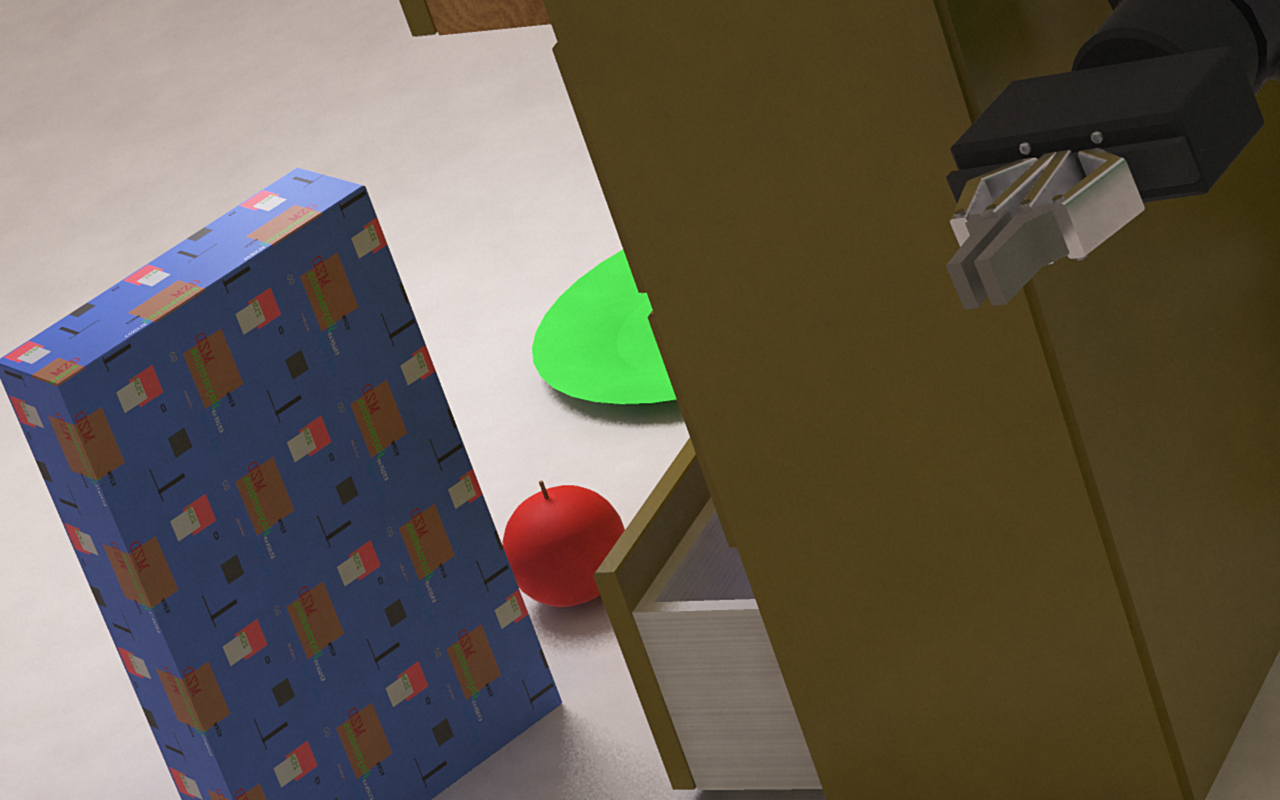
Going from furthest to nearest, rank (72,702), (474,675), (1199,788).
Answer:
(72,702) > (474,675) > (1199,788)

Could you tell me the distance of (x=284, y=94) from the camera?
3.204 m

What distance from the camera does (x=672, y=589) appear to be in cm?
226.4

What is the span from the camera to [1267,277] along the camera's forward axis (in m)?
2.264

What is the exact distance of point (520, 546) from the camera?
2469 millimetres

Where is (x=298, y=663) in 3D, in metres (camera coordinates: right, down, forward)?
(-0.163, 0.126, 2.308)

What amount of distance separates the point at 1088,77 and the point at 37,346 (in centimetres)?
55.0

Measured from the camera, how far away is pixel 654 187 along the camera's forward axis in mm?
2084

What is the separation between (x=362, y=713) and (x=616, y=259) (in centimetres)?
53.1

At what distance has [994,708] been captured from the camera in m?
2.171

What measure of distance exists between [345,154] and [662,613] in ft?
2.980

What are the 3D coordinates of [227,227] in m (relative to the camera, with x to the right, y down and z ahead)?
(-0.195, -0.082, 2.285)

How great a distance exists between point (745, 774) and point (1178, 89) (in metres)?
0.505

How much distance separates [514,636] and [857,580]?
0.914 ft

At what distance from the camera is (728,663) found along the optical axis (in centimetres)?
223.9

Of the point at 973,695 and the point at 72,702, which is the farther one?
the point at 72,702

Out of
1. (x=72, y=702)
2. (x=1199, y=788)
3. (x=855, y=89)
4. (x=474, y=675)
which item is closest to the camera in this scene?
(x=855, y=89)

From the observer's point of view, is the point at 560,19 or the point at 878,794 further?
the point at 878,794

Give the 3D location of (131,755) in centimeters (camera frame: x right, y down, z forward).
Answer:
(-26.4, 18.4, 250.5)

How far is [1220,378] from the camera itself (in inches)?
86.96

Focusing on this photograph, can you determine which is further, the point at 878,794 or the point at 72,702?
the point at 72,702

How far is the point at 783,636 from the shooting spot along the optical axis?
2198mm

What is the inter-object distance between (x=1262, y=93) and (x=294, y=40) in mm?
1143
